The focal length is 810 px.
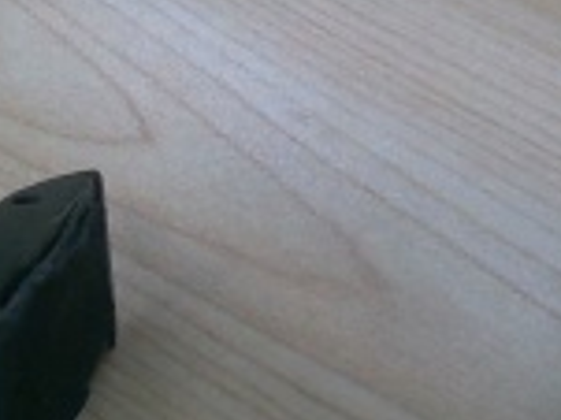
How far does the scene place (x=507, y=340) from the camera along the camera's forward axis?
4.42 inches

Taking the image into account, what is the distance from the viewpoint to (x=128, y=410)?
0.11 m

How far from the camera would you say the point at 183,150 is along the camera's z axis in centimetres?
12.7

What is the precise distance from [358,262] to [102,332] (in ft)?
0.13

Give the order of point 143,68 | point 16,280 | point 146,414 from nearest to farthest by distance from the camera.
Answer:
point 16,280 < point 146,414 < point 143,68

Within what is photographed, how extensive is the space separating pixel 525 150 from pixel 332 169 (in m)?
0.03

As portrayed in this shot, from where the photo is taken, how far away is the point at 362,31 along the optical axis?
0.438 ft

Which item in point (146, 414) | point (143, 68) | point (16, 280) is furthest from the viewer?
point (143, 68)

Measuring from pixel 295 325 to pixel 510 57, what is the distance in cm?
5.7

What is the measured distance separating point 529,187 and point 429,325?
0.03 metres

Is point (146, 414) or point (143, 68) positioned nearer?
point (146, 414)

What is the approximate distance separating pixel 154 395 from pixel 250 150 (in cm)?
3.9

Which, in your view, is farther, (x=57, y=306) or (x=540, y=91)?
(x=540, y=91)

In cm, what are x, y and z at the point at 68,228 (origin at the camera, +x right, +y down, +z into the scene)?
(-2.1, 0.2, 8.2)

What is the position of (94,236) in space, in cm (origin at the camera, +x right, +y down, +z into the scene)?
(-2.0, 0.3, 8.9)

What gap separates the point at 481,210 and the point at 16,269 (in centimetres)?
7.2

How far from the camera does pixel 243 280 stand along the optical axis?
0.12m

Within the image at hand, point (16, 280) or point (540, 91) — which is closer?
point (16, 280)

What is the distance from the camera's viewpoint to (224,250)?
0.394 feet

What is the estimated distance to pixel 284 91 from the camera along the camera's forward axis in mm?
130

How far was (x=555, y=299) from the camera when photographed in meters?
0.11

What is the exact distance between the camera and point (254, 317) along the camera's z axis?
11.6cm

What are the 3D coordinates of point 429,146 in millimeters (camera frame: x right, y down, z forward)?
(23, -10, 125)
